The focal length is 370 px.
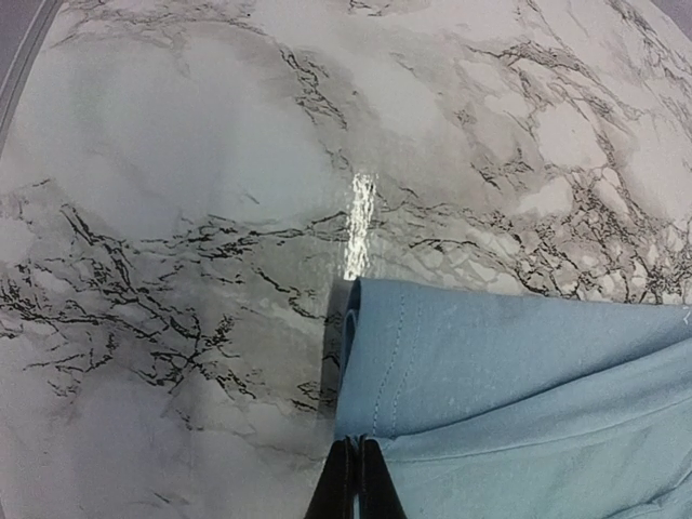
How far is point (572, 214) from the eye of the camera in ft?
0.524

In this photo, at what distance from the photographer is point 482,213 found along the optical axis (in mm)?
145

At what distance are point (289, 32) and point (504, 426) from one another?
0.623ft

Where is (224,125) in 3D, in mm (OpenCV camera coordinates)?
(-47, -51, 121)

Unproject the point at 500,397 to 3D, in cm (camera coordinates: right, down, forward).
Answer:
(6.2, 5.5, 13.9)

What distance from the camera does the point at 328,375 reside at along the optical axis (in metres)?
0.125

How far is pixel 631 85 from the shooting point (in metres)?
0.190

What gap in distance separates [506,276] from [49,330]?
18.4 centimetres

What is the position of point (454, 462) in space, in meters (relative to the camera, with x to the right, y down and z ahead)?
(0.042, 0.081, 0.133)

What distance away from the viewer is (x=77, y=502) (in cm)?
9.7

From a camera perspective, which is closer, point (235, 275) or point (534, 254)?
point (235, 275)

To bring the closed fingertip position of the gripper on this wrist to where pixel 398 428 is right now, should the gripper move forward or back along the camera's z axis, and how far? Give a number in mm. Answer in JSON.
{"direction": "forward", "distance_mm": 36}

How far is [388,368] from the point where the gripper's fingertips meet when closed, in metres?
0.041

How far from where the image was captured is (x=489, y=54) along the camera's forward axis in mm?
154

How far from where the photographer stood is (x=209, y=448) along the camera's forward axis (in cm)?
11.3

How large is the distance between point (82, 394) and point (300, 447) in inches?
3.30

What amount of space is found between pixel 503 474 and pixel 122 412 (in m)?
0.161

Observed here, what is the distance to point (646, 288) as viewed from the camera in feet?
0.576

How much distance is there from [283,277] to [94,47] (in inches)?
5.09

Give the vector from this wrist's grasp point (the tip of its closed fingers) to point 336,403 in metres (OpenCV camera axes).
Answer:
(-0.007, -0.004, 0.032)

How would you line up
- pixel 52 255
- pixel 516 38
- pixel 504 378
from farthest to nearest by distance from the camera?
pixel 516 38, pixel 504 378, pixel 52 255

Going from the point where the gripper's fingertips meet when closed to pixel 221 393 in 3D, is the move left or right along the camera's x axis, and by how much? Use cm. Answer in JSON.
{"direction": "left", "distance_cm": 4.7}

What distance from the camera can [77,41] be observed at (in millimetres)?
105

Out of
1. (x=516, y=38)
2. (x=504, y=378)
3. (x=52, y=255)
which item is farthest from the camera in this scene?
(x=516, y=38)

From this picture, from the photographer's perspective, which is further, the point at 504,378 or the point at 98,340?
the point at 504,378

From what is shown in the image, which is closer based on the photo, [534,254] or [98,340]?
[98,340]

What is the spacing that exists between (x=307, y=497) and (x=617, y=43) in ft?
1.143
